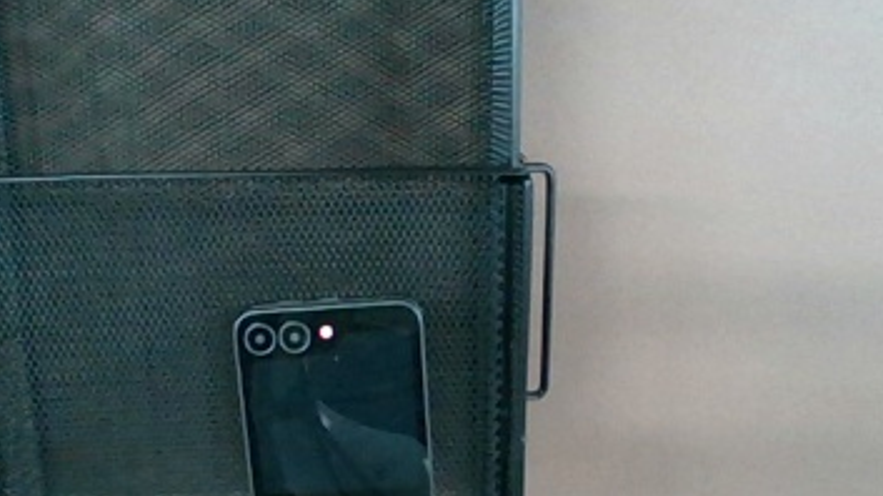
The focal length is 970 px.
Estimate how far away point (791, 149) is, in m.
0.483
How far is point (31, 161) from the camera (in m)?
0.489
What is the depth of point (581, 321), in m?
0.509
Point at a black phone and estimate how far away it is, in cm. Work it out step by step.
Position in the image: (328, 372)
Endpoints: (243, 410), (425, 400)
Apparent span = sqrt((425 - 243)^2 + (410 - 400)^2) = 182 px
Actual span ≈ 7.0 cm
Depth = focal length * actual span / apparent span = 970 * 7.0 / 182 = 37.3 cm
